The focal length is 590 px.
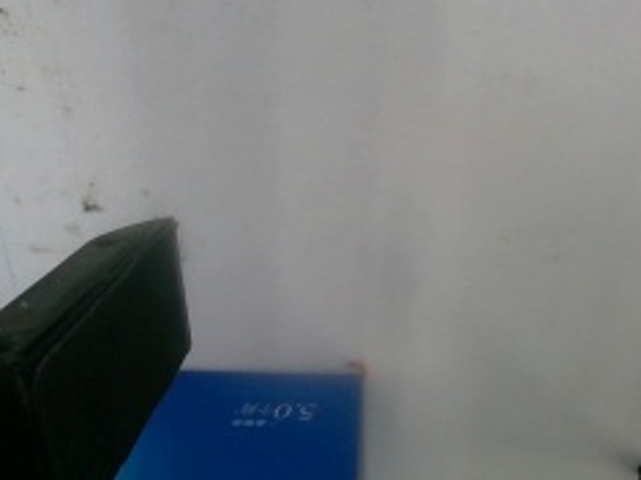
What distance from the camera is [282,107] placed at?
0.235 m

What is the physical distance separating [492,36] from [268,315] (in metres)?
0.151

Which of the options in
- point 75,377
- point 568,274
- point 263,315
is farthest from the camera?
point 263,315

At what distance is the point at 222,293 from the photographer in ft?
0.880

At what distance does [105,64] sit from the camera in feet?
0.771

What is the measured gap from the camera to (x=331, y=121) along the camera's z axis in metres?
0.235

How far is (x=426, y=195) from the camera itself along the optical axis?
0.795ft

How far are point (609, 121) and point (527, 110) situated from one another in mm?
34

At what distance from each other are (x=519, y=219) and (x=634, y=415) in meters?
0.120

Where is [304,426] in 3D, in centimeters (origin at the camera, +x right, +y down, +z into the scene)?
(-0.6, 7.7, 24.9)

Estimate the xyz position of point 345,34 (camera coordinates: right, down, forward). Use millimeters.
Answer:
(10, -78, 222)

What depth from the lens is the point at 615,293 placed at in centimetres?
25.1

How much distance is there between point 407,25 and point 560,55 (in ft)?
0.197

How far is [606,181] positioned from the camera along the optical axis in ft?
0.763

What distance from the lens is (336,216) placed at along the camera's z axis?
250 mm

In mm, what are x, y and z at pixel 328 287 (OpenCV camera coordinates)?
(4, 21, 262)

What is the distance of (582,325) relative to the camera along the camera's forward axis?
0.847ft

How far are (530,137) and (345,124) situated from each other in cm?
7.5

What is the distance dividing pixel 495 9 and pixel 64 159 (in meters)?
0.181

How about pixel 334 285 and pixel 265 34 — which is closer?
pixel 265 34

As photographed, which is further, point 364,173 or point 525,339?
point 525,339

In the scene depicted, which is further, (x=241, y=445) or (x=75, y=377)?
(x=241, y=445)

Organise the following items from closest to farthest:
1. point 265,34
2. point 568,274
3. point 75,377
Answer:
point 75,377 → point 265,34 → point 568,274
